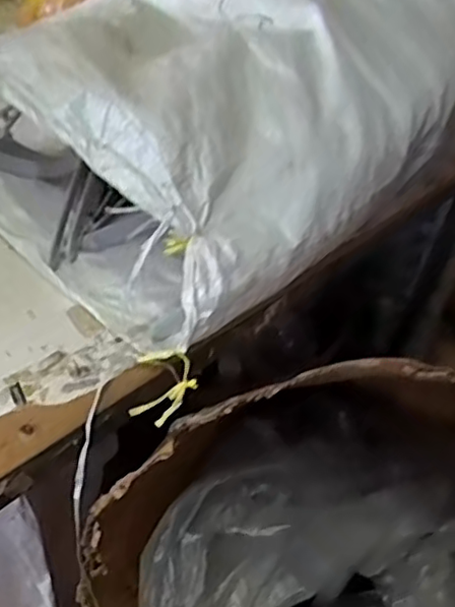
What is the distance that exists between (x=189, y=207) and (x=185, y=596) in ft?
1.194

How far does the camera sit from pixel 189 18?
82.4cm

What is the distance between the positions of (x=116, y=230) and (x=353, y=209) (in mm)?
260

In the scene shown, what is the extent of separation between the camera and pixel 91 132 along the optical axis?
22.54 inches

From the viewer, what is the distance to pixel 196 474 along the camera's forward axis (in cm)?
79.8

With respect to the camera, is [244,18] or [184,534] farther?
[244,18]

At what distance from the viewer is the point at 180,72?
62.6 centimetres

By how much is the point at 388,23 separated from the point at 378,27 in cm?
3.0

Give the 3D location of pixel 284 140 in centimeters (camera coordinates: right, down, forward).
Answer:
(5.7, -16.0, 66.8)

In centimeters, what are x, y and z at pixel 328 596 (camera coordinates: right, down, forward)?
(13.9, 40.1, 85.3)

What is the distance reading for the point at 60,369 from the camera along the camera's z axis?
0.582 metres

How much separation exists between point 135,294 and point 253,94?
0.239 metres

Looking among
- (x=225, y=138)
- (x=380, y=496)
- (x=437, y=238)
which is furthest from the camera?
(x=437, y=238)

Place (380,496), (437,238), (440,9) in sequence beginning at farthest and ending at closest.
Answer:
1. (437,238)
2. (440,9)
3. (380,496)

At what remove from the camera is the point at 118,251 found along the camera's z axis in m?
0.736

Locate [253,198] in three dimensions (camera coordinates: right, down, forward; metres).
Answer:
(0.025, -0.099, 0.637)

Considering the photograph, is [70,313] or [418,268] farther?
[418,268]

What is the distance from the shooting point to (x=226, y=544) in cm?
68.4

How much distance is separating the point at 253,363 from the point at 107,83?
0.814 m

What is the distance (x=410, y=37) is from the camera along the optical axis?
2.681 ft

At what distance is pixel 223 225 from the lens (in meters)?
0.612

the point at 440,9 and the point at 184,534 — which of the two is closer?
the point at 184,534

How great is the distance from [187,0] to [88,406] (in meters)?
0.518
